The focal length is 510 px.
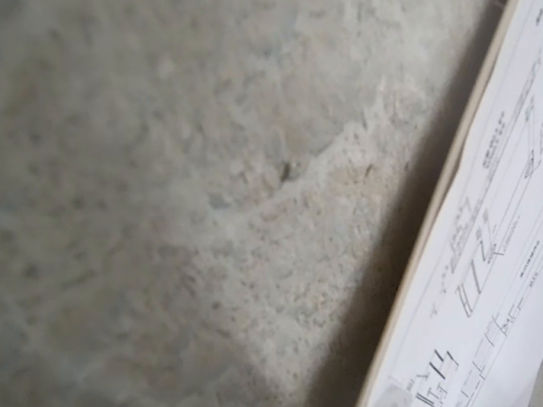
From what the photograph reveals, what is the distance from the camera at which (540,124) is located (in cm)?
17.1

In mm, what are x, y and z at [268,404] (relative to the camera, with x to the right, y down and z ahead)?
(0, 33, 88)

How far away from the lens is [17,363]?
4.8 cm

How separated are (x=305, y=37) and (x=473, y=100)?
0.204 ft

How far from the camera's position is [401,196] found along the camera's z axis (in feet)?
0.349

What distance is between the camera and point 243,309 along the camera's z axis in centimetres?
7.4

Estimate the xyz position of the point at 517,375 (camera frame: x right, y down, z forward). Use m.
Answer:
(0.158, 0.104, 0.312)

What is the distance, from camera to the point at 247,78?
0.062 metres

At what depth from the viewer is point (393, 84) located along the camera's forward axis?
0.090 meters

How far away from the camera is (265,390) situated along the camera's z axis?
0.279 ft

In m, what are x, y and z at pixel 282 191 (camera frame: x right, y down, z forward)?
(0.002, -0.001, 0.074)

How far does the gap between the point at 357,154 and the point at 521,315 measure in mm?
222

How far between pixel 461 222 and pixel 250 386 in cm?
7.4

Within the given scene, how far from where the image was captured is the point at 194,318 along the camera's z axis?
66mm

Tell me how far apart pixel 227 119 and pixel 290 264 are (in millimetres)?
28

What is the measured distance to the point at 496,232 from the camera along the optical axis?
164 millimetres

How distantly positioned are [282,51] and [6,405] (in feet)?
0.155

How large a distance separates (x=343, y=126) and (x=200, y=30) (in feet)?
0.110
